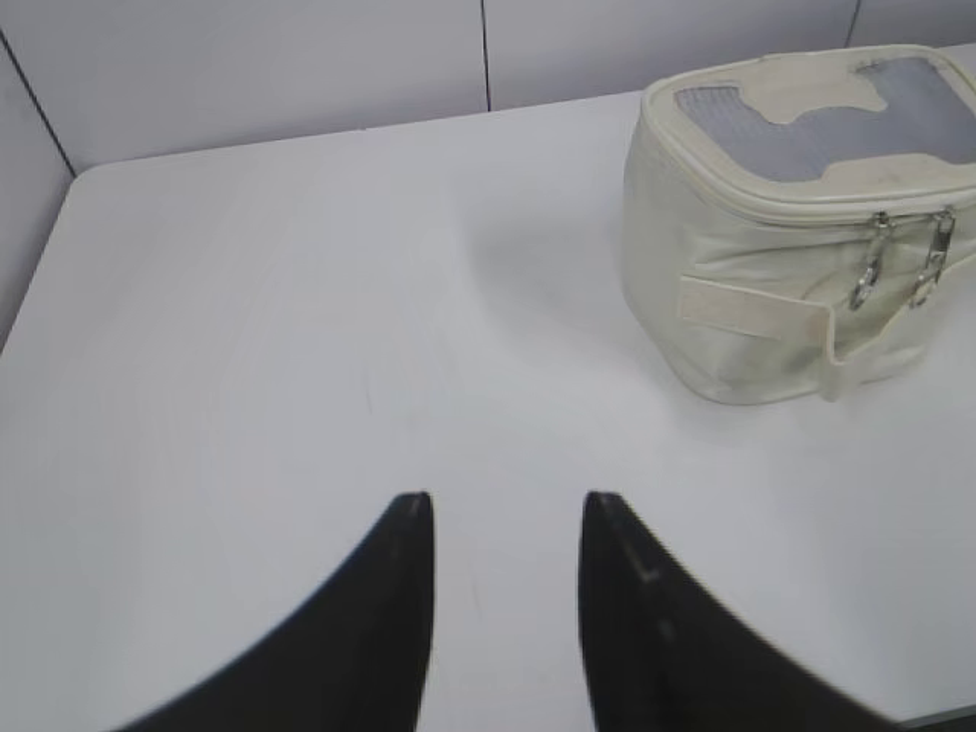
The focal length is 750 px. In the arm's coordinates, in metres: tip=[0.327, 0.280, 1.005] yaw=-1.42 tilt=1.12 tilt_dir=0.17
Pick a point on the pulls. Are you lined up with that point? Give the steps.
Pulls: at (937, 240)
Spot straight below the gripper: below the image
Error right in the image ≈ 0.183 m
Error up in the image ≈ 0.197 m
Image right, in the arm's axes = (cos(yaw), sin(yaw)) = (cos(-1.42), sin(-1.42)) = (0.150, -0.989)
Image up, in the arm's axes = (-sin(yaw), cos(yaw)) = (0.989, 0.150)
Move = error right × image right + error up × image up = 0.183 × (0.150, -0.989) + 0.197 × (0.989, 0.150) = (0.222, -0.151) m
Target = tip + move = (0.327, 0.280) + (0.222, -0.151) = (0.549, 0.129) m
Distance to move = √(0.222² + (-0.151)²) = 0.268 m
Lined up (within 0.02 m)? 0.268 ≥ 0.02, so no
